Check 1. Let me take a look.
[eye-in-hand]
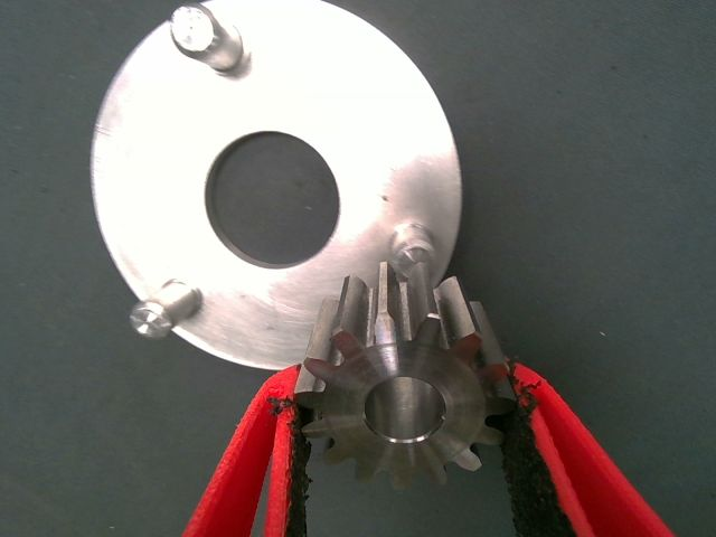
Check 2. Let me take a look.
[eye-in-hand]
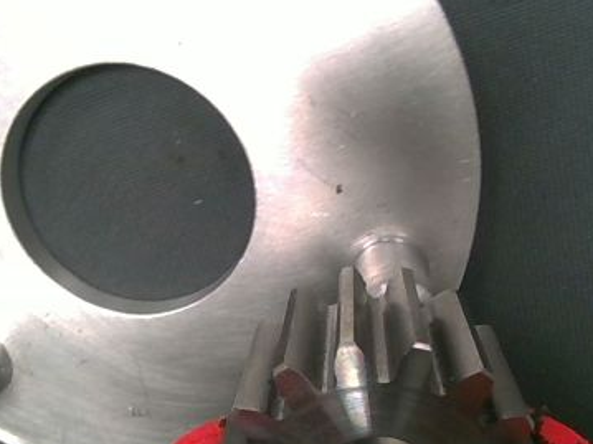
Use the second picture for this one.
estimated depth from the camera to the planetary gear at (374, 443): 8.2 cm
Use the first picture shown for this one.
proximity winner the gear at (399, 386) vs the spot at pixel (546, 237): the gear at (399, 386)
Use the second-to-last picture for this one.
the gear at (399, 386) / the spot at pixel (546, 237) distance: 10.7 cm
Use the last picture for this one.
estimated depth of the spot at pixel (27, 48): 12.2 cm
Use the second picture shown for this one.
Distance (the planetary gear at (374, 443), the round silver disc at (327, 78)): 6.8 cm
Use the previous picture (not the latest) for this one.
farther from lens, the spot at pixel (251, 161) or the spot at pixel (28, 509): the spot at pixel (28, 509)
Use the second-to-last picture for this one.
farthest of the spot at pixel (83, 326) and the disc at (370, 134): the spot at pixel (83, 326)
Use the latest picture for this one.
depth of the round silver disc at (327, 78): 12.0 cm
